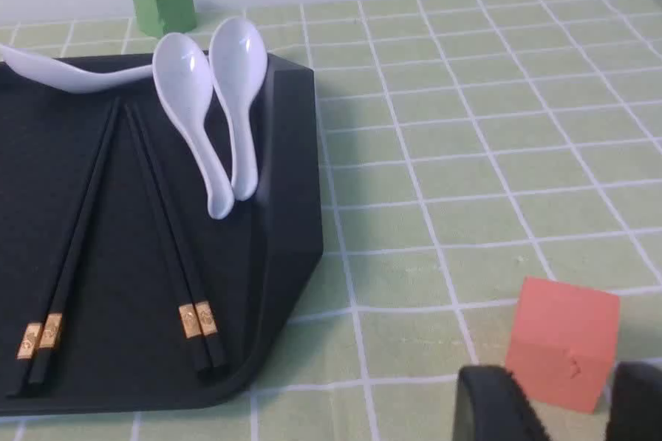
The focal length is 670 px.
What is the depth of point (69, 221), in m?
0.38
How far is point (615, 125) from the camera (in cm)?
42.9
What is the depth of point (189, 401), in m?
0.28
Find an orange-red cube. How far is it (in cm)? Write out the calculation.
Position in the image: (564, 339)
Edge pixels: (548, 404), (577, 285)
Size in pixels = sqrt((577 - 548)^2 + (404 - 285)^2) = 122 px
Physical size: about 5.1 cm
Depth = focal length * physical size / size in pixels = 670 * 5.1 / 122 = 28.0 cm
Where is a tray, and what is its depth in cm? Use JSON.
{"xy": [290, 221], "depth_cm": 33.3}
